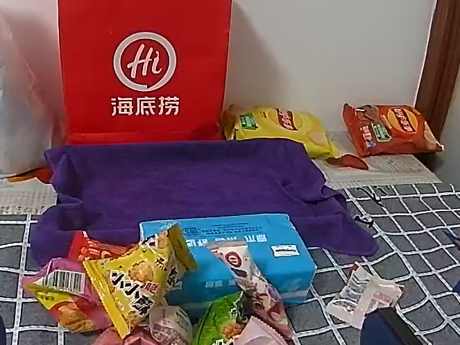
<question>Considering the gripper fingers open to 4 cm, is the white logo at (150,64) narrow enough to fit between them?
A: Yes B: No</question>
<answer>B</answer>
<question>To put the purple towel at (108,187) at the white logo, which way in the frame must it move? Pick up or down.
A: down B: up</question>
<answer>B</answer>
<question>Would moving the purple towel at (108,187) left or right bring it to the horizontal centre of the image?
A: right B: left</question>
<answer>A</answer>
